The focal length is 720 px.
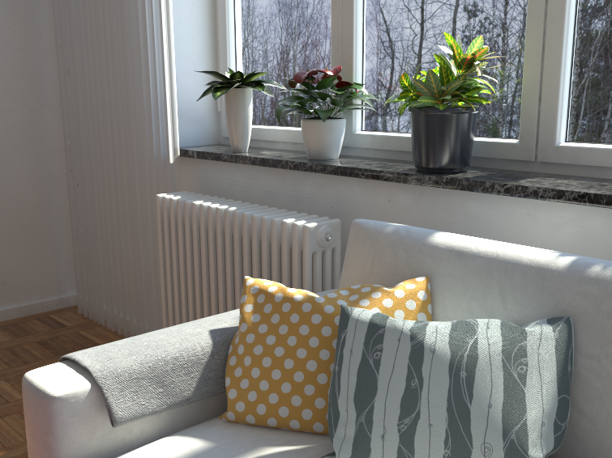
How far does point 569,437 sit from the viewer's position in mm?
1359

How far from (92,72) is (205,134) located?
66 cm

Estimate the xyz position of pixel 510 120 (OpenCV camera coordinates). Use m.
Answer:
(0.59, -0.32, 2.13)

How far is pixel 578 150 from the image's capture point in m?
1.94

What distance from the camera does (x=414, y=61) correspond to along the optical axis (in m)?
2.35

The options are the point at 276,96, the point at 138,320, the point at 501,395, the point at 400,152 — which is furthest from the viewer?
the point at 138,320

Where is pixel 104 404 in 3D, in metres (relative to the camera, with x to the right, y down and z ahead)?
(-0.42, 0.36, 1.46)

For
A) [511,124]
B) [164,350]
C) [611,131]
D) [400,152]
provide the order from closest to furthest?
[164,350] → [611,131] → [511,124] → [400,152]

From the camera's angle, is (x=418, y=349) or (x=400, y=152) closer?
(x=418, y=349)

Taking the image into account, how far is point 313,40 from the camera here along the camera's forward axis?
2.67 m

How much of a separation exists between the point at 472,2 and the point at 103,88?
5.75 feet

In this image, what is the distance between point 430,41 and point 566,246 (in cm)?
85

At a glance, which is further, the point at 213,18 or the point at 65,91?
the point at 65,91

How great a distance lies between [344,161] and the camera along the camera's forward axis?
238 cm

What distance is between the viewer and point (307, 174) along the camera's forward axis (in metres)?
2.42

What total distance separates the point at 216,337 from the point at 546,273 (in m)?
0.74

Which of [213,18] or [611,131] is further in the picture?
[213,18]

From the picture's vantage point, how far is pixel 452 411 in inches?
50.2

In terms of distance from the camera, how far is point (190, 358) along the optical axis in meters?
1.59

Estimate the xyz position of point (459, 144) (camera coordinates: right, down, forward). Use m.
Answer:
(0.42, -0.23, 2.02)

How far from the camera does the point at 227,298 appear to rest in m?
2.48

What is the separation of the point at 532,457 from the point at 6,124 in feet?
10.3

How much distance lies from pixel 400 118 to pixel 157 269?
129 centimetres
